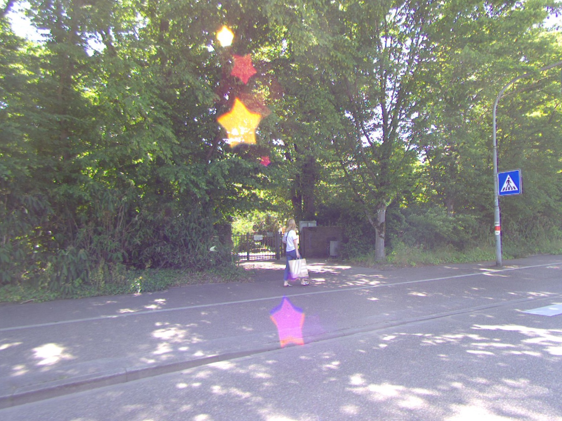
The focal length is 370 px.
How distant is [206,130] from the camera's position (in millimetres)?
10141

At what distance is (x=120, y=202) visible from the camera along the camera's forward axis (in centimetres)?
957

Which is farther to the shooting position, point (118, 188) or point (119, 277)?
point (118, 188)

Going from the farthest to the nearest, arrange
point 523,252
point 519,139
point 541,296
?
point 519,139
point 523,252
point 541,296

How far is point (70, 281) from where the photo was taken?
7.71 metres

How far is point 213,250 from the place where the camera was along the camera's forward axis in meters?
10.4

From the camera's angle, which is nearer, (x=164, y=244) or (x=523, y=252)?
(x=164, y=244)

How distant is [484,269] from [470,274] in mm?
1167

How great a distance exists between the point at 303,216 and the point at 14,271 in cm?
1584

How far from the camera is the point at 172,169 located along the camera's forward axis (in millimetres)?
8914

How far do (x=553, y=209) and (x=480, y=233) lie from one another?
7526mm

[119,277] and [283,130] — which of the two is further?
[283,130]

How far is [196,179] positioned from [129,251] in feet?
11.8

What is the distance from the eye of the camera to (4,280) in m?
7.87

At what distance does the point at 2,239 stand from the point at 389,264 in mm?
10703

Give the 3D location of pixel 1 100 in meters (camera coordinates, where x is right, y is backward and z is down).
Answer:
(-5.69, -7.52, -2.16)

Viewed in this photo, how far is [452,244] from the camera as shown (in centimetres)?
1517

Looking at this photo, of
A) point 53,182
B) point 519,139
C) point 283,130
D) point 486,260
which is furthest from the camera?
point 519,139

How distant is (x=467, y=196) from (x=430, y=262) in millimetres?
4898

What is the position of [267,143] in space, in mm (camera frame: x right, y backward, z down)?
(-402, -11004, -1921)

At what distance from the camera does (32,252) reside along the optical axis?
864 centimetres

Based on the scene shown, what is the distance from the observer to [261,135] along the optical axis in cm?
948

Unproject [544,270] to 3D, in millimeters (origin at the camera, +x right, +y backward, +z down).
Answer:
(8018, -11285, 1756)
